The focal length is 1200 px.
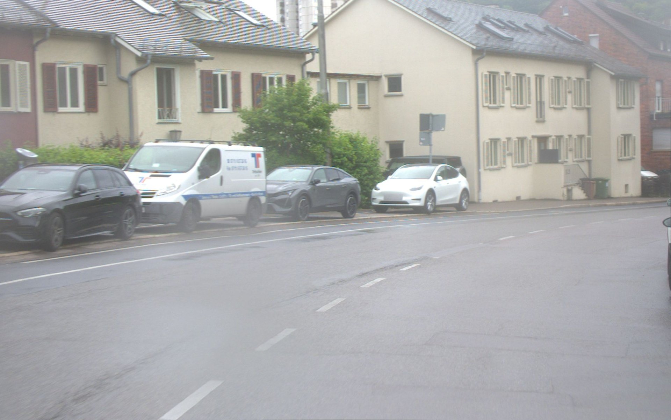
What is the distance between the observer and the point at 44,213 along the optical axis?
20034mm

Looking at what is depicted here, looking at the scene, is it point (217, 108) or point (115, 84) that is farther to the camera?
point (217, 108)

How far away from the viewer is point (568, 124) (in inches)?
2281

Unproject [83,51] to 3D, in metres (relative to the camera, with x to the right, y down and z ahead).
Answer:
(-7.60, -4.65, 36.41)

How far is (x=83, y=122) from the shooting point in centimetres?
3643

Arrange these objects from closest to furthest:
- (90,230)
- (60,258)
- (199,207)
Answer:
(60,258) → (90,230) → (199,207)

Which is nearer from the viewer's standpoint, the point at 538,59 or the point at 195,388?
the point at 195,388

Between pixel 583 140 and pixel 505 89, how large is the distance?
920 centimetres

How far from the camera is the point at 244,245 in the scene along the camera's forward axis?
919 inches

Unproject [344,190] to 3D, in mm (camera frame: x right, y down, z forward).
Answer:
(320, -414, 32946)

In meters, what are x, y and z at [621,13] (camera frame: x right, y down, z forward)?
(17.95, -11.89, 74.47)

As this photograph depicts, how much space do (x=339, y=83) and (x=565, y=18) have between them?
2869cm

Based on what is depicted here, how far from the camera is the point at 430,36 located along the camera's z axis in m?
51.0

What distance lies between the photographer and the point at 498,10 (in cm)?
6049

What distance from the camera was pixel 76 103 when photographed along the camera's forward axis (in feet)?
119

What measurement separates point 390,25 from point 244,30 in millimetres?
9583

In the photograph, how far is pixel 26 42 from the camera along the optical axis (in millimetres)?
34376

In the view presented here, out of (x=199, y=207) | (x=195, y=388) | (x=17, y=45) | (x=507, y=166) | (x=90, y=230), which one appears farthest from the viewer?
(x=507, y=166)

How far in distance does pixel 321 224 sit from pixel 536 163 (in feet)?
83.8

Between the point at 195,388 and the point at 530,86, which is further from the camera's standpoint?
the point at 530,86

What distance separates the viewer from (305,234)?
2734 centimetres

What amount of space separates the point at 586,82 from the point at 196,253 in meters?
41.9

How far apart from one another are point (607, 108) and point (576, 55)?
4673mm
